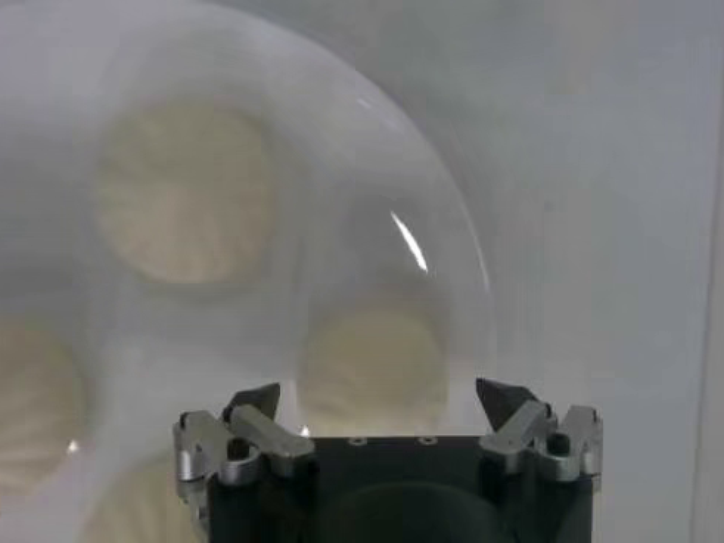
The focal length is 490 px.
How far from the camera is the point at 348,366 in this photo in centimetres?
25.5

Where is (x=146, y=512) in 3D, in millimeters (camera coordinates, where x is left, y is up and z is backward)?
(101, -113, -224)

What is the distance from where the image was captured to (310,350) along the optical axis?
249 millimetres

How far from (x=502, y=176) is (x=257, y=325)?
166 mm

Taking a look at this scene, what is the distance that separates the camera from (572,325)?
30.7cm

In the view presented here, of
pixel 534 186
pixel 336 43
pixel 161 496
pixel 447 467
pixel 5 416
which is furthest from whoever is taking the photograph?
pixel 534 186

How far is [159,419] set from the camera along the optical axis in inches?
8.94

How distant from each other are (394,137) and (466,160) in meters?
0.058

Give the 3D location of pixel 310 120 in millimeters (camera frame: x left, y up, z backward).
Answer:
(25, 73, -237)

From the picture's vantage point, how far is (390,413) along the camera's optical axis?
0.261m

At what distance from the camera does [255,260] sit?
0.240 meters

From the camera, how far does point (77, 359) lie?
215 mm

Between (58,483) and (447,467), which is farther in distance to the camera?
(58,483)

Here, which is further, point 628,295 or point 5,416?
point 628,295

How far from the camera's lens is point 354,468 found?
0.151 m

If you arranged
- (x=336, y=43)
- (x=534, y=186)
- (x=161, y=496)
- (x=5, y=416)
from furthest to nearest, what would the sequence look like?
(x=534, y=186) → (x=336, y=43) → (x=161, y=496) → (x=5, y=416)

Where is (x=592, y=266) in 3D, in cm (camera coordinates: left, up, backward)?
(-14.8, 0.3, -31.2)

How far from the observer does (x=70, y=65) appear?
200 millimetres

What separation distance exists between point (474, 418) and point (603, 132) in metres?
0.200

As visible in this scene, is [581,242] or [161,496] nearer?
[161,496]

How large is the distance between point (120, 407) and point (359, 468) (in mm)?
131

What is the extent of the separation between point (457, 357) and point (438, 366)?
0.039 feet

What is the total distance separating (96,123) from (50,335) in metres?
0.095
